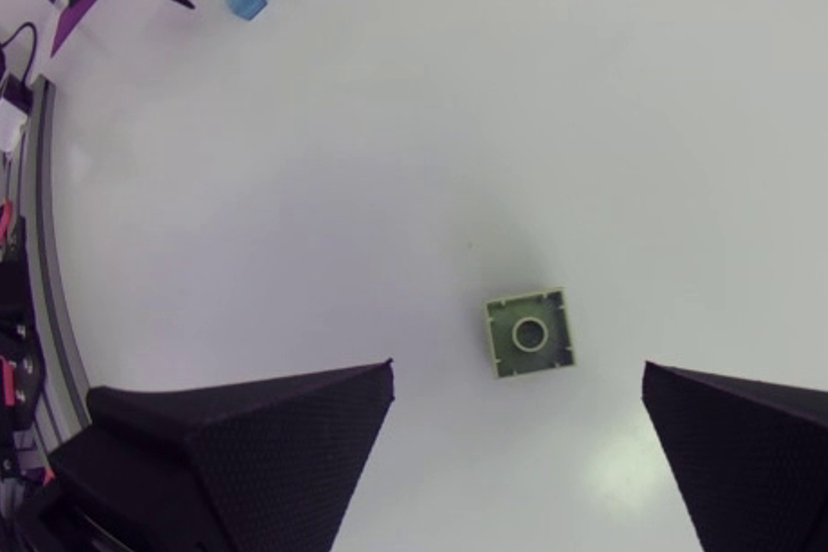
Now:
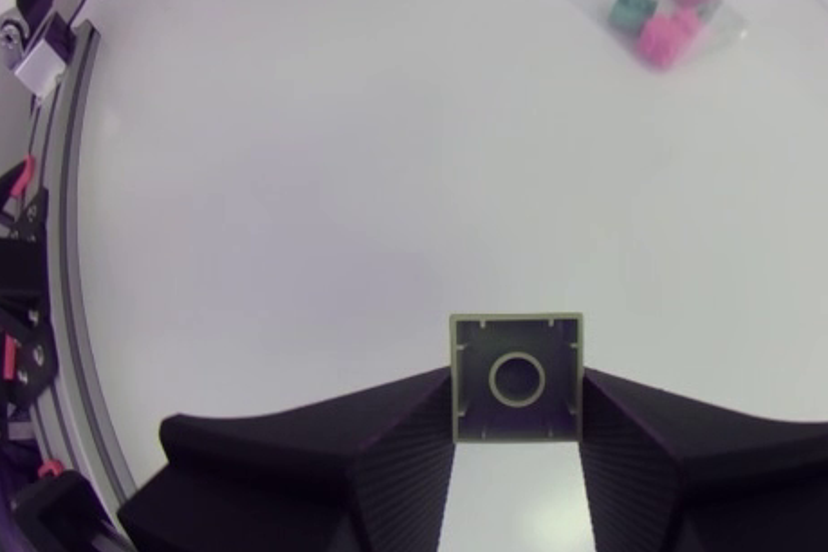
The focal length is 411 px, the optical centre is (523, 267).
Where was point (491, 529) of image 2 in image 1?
[476, 433]
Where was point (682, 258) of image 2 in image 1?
[632, 95]
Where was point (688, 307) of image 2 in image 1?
[651, 140]
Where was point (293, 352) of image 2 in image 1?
[244, 278]
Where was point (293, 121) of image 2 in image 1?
[228, 79]
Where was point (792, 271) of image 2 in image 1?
[764, 97]
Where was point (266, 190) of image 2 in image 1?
[209, 142]
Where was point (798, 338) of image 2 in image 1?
[792, 163]
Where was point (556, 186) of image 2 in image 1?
[479, 56]
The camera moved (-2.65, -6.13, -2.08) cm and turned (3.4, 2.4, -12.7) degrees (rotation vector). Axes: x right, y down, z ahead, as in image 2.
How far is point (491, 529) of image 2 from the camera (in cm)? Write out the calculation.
Same point in image 1: (476, 433)
Lens distortion: too large to triangulate
Depth ≈ 18.1 cm
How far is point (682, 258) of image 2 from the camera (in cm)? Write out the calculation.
Same point in image 1: (632, 95)
Lens distortion: too large to triangulate
Depth ≈ 23.1 cm
